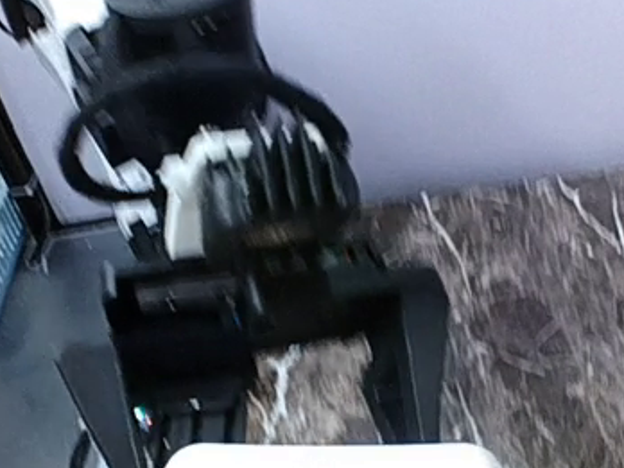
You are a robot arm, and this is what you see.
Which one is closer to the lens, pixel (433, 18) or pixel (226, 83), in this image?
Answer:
pixel (226, 83)
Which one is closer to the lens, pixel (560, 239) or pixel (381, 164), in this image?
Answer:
pixel (560, 239)
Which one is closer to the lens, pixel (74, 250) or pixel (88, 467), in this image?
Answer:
pixel (88, 467)
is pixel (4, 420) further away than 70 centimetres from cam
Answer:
No
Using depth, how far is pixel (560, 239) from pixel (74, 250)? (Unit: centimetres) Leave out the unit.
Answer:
57
